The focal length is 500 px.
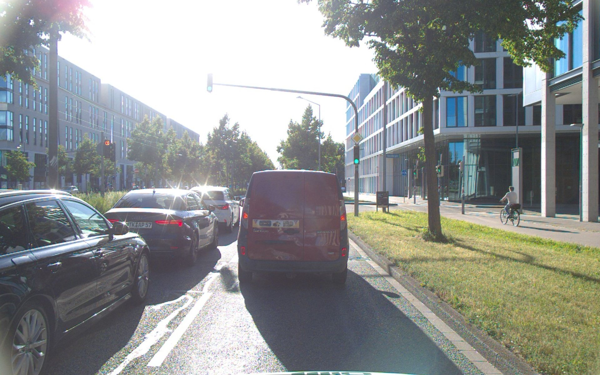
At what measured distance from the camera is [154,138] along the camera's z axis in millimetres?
69191

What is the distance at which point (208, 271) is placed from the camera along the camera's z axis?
898 cm

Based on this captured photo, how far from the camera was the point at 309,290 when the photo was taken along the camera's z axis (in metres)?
7.52

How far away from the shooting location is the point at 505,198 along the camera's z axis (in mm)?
23272

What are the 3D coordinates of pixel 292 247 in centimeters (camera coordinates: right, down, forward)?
(-20, 91, 767)

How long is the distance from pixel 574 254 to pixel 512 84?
4090 cm

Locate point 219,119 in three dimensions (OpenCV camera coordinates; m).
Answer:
(-11.69, -8.40, 68.88)

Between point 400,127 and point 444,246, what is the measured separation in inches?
2268

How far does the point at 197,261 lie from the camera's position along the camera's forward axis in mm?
9602

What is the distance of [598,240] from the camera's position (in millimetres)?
15971

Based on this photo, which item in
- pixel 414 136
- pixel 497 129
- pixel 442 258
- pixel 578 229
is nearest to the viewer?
pixel 442 258

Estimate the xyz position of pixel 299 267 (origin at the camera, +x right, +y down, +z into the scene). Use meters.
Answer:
(-0.08, 1.18, 7.51)

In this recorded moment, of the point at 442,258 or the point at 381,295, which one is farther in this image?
the point at 442,258

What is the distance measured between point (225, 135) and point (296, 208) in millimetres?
61376

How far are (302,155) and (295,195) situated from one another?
192 feet

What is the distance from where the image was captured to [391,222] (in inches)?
768

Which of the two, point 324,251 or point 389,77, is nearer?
point 324,251

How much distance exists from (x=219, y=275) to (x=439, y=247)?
18.5ft

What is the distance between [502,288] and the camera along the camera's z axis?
22.9 ft

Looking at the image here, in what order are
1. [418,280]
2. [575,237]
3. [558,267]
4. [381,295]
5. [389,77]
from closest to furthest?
[381,295], [418,280], [558,267], [389,77], [575,237]

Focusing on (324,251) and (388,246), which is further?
(388,246)

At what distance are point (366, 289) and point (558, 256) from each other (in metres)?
5.34

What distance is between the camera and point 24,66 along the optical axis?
15.3 metres
